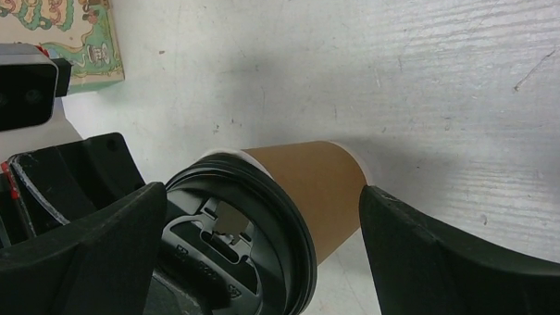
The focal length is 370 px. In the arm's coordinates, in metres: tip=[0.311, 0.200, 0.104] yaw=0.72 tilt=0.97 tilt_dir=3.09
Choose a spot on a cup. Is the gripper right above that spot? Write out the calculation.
Cup: pixel (263, 195)
Spot straight below the gripper: (271, 190)
Offset right in the image ≈ -0.003 m
Offset up in the image ≈ -0.002 m
Image right, in the arm's axes = (cos(yaw), sin(yaw)) = (cos(0.72), sin(0.72)) = (0.752, 0.659)
Image up, in the arm's axes = (-sin(yaw), cos(yaw)) = (-0.659, 0.752)
Move = offset right × image right + offset up × image up = -0.003 × (0.752, 0.659) + (-0.002) × (-0.659, 0.752) = (-0.001, -0.003) m
Goal = tip + move = (0.311, 0.200) + (-0.001, -0.003) = (0.310, 0.197) m
Distance to move = √((-0.001)² + (-0.003)²) = 0.003 m
Lined up (within 0.02 m)? 0.003 < 0.02, so yes
